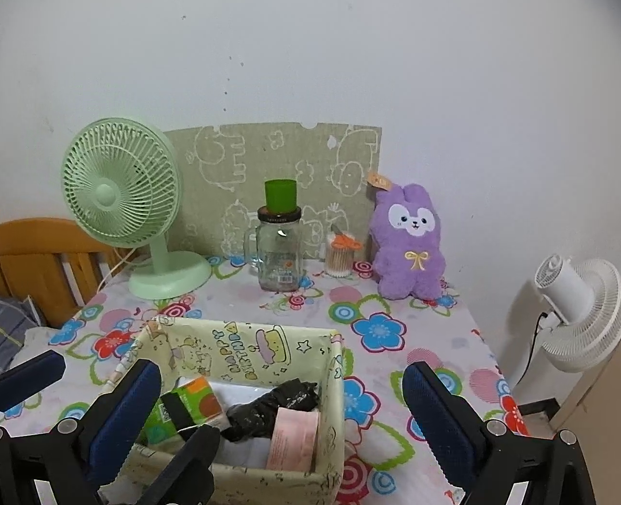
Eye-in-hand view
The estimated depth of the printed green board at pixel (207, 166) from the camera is 570 mm.
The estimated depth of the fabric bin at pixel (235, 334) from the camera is 278 mm.
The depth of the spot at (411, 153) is 551 mm.
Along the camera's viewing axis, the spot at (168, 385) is 278 mm out.
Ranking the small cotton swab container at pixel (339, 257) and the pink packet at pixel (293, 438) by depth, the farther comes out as the small cotton swab container.
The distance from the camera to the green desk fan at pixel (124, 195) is 357 mm.
